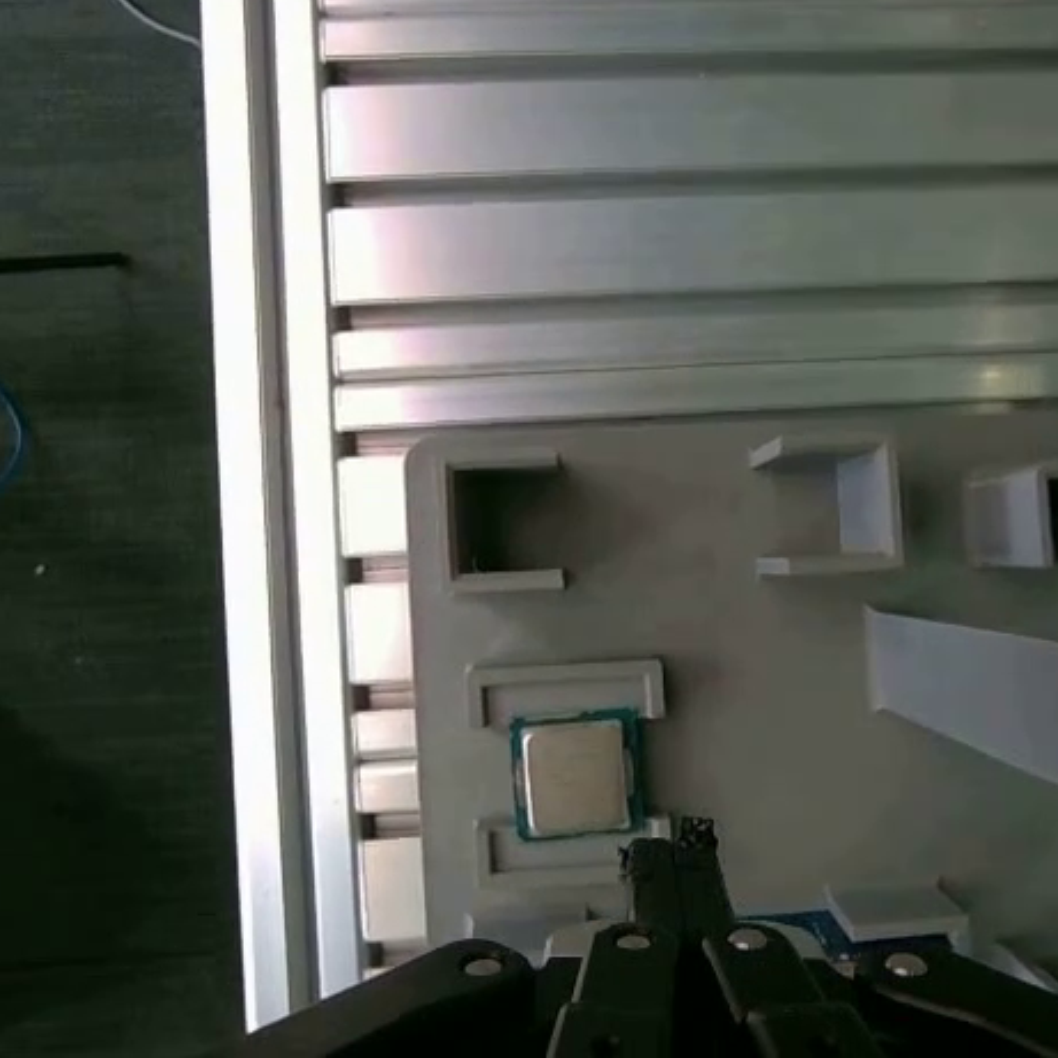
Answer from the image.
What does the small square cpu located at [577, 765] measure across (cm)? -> 3.6
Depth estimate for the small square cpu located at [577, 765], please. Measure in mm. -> 266
